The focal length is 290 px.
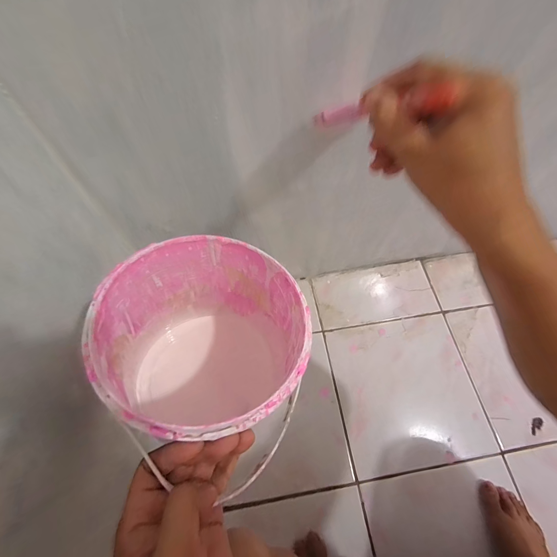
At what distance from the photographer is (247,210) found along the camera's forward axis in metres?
0.470

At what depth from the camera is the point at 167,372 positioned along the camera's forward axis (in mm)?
386

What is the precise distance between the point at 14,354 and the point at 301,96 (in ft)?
1.194

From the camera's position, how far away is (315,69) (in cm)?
29.4

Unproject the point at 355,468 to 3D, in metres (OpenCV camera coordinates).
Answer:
(0.151, 0.374, 0.577)

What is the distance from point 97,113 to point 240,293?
0.782 ft

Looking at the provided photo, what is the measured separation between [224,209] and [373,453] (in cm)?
55.6

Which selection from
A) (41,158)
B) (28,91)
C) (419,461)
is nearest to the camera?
(28,91)

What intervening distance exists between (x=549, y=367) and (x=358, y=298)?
484 millimetres

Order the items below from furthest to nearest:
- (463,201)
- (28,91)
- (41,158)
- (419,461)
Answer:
(419,461) > (41,158) > (28,91) > (463,201)

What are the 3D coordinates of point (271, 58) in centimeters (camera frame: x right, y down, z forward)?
(-0.7, -20.9, 27.9)

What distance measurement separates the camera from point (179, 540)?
165 millimetres

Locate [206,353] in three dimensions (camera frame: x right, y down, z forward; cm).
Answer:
(-10.1, 10.5, 41.1)

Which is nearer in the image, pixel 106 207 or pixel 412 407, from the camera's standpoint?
pixel 106 207

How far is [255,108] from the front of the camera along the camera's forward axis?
323 millimetres

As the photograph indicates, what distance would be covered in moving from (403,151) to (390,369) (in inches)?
22.56

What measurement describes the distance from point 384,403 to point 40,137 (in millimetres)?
718

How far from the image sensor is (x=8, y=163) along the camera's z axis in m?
0.254

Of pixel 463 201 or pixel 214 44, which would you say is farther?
pixel 214 44

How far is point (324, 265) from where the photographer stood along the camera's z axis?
0.706 meters

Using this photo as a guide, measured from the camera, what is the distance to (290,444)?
589 millimetres

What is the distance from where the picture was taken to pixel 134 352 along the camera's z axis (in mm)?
344

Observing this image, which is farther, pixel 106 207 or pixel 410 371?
pixel 410 371
